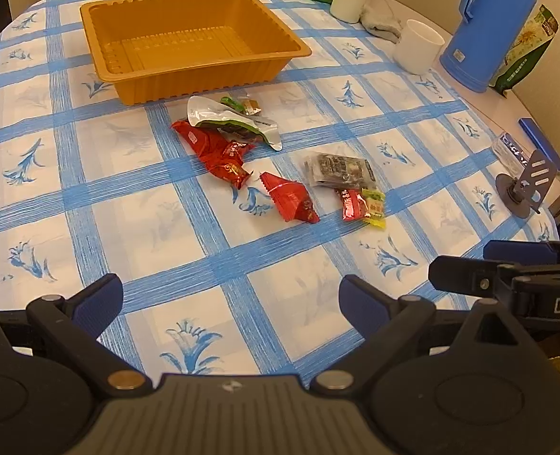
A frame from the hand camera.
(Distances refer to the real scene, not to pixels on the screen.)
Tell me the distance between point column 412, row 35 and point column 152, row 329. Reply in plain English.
The segment joining point column 412, row 35 and point column 152, row 329 has a length of 621 mm.
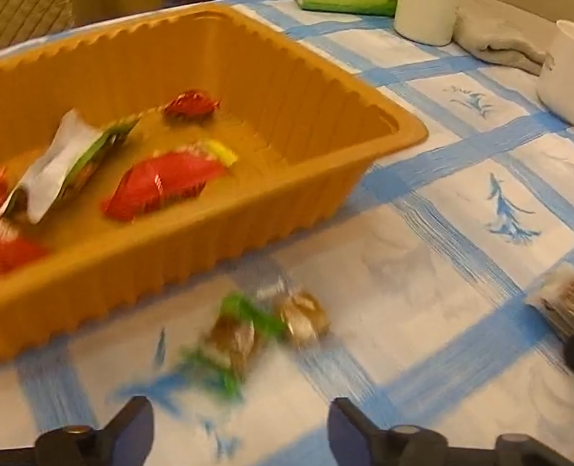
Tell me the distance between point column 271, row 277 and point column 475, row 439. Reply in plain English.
The segment joining point column 271, row 277 and point column 475, row 439 has a length of 126 mm.
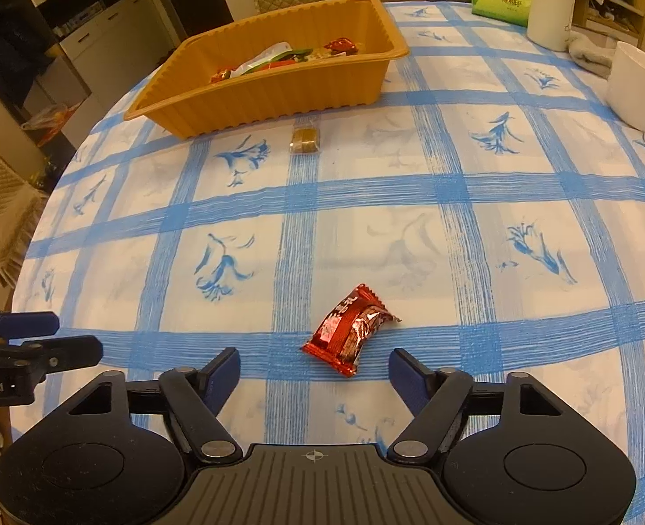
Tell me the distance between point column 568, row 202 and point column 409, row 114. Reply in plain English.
The segment joining point column 568, row 202 and point column 409, row 114 has a length of 158 mm.
